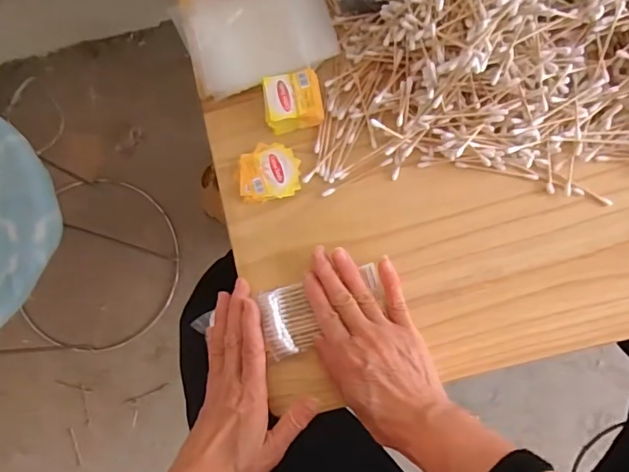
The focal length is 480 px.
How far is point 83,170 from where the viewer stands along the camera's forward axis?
93.3cm

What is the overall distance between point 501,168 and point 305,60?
0.195m

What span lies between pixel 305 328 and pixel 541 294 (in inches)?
7.79

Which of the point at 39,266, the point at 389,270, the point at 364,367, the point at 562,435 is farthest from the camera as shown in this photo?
the point at 562,435

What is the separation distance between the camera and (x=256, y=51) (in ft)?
1.415

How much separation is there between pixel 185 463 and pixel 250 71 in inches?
12.88

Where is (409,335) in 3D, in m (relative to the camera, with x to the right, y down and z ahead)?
(0.076, 0.080, 0.390)

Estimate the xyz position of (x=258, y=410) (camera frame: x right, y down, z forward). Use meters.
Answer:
(-0.045, 0.140, 0.381)

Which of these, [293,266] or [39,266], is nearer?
[293,266]

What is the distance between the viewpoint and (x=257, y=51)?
431mm

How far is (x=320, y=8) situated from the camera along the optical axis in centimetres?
43.0

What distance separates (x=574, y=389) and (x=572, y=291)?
0.550 m

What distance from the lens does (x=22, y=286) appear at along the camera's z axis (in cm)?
52.4

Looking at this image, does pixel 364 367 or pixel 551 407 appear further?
pixel 551 407

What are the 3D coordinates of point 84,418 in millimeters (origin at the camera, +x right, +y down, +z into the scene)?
(-439, 349, 895)

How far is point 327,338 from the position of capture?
0.391 metres

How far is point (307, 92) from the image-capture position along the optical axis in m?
0.417

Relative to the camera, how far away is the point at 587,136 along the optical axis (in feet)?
1.402

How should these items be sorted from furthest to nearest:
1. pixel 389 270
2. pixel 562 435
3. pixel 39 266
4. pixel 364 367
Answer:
pixel 562 435 > pixel 39 266 > pixel 389 270 > pixel 364 367

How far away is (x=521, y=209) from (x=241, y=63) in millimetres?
277

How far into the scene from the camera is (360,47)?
1.481 feet

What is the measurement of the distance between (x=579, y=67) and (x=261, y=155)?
281mm

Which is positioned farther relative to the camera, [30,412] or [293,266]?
[30,412]
